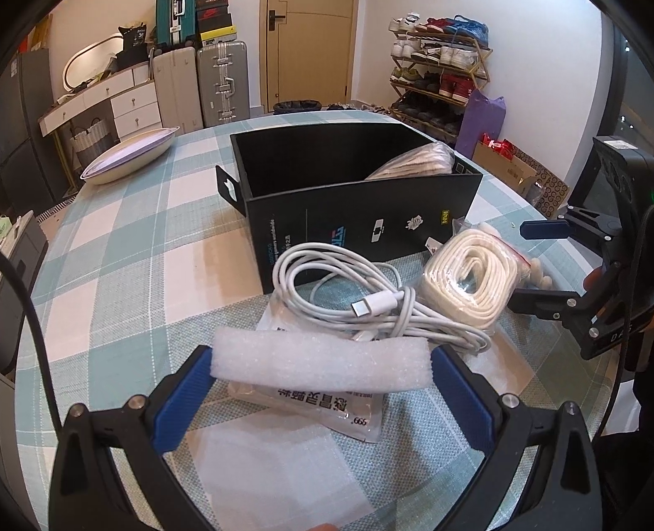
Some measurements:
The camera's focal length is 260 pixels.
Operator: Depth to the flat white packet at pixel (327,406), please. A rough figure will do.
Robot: Measured from the camera, the flat white packet at pixel (327,406) is 11 centimetres away.
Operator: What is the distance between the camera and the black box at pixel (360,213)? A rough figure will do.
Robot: The estimated depth of the black box at pixel (360,213) from the camera is 15 centimetres.
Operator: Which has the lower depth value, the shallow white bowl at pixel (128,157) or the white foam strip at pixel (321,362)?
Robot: In the comparison between the shallow white bowl at pixel (128,157) and the white foam strip at pixel (321,362), the closer to the camera is the white foam strip.
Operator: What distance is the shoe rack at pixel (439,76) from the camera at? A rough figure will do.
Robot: Judging by eye, the shoe rack at pixel (439,76) is 119 centimetres from the camera.
